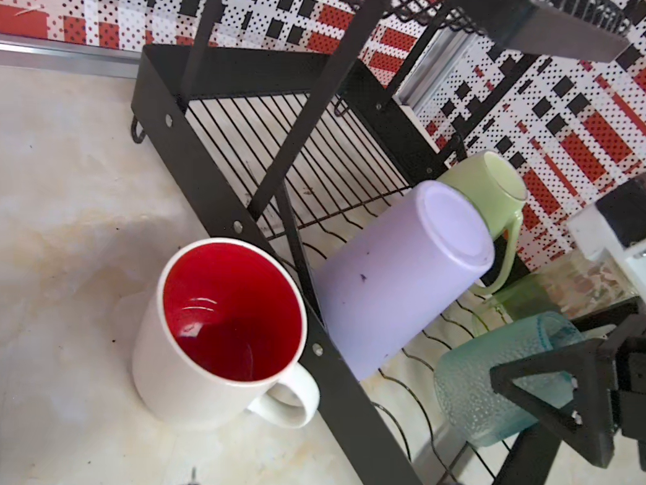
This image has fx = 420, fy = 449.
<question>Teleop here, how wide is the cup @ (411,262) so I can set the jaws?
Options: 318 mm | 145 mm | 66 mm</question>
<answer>66 mm</answer>
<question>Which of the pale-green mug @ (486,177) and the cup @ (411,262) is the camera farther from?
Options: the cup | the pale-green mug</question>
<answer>the pale-green mug</answer>
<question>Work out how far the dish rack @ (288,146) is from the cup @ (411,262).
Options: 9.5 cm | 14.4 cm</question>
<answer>9.5 cm</answer>
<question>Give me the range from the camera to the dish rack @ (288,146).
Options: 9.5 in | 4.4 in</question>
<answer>9.5 in</answer>
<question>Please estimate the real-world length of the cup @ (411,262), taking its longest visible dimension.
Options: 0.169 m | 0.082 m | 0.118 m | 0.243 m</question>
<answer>0.118 m</answer>
